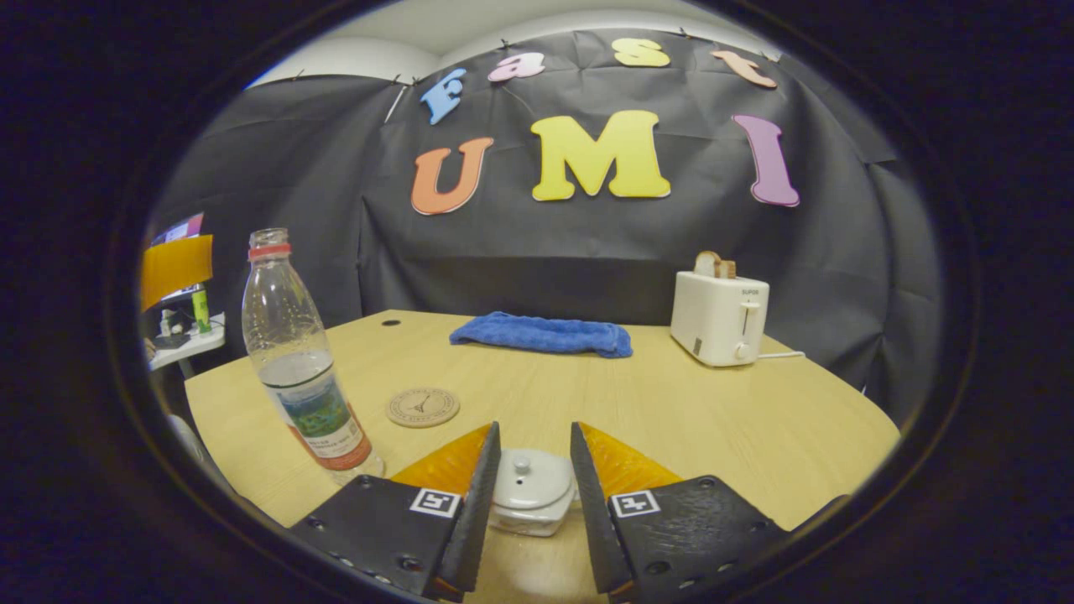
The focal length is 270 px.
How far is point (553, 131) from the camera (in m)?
0.615
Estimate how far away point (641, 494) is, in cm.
6.2
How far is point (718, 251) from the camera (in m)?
0.520
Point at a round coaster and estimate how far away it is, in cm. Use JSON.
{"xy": [423, 408], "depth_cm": 27.7}
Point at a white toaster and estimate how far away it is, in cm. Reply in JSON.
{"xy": [722, 304], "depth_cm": 36.1}
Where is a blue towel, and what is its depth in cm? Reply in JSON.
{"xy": [539, 334], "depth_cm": 54.7}
